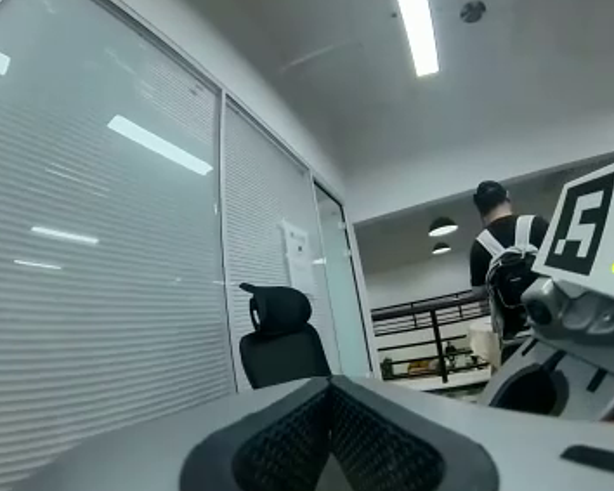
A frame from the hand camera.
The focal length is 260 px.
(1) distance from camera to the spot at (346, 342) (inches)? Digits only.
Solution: 83.6
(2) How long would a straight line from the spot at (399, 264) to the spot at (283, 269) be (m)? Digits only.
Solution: 4.788
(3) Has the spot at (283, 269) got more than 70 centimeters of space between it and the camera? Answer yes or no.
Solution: yes
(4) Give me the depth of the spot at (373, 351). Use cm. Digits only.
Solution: 267.4
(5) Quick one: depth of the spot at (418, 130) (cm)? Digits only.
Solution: 296.3
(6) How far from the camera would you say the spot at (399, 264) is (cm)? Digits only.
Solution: 571.2
